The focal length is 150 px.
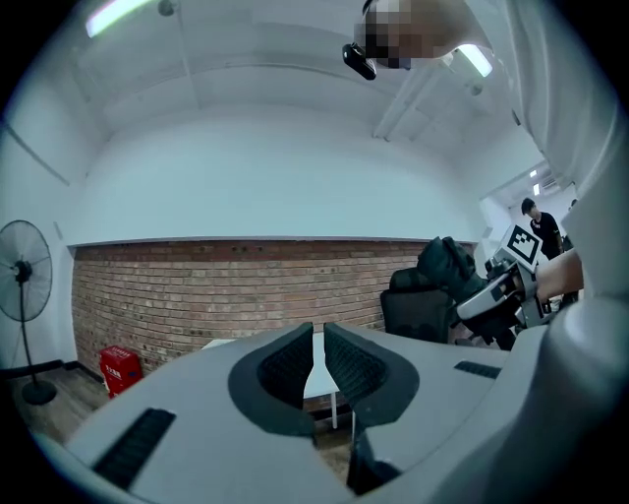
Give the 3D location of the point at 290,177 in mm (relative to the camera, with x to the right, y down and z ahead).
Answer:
(-194, -568, 1070)

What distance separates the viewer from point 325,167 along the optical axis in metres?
1.18

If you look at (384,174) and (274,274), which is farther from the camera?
(384,174)

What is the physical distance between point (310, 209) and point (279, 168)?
0.42 metres

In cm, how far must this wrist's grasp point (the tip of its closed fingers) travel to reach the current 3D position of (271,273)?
95.5

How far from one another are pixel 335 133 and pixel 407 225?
1223mm

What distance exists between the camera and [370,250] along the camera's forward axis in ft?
4.06

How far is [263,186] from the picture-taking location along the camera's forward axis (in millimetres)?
999

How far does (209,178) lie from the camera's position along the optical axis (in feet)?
2.99

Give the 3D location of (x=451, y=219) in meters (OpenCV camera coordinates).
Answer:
(1.821, -0.432, 1.558)

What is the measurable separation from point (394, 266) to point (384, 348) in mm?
1382

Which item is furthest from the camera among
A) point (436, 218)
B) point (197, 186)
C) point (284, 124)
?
point (436, 218)

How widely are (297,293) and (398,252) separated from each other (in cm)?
100.7

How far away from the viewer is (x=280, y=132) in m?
1.17

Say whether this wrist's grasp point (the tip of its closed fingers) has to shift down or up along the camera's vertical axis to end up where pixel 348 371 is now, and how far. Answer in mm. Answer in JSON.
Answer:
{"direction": "down", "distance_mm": 21}

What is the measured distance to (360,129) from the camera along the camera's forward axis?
1490 mm

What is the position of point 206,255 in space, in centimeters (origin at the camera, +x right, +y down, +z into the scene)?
(-77.6, 3.0, 92.4)

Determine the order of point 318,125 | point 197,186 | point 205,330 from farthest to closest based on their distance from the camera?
point 318,125 → point 197,186 → point 205,330

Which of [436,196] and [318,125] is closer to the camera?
[318,125]

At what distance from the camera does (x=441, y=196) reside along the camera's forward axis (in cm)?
161.6

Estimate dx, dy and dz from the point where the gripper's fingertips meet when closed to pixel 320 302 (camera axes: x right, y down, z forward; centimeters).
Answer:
(3.0, 31.6, 92.1)

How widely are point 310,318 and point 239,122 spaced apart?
6.188 ft

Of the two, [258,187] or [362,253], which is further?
[362,253]

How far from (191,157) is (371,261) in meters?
1.78

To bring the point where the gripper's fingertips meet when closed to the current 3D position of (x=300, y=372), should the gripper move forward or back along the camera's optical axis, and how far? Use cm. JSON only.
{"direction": "back", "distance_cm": 2.7}

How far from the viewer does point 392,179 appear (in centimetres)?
137.9

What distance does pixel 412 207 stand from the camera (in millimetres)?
1356
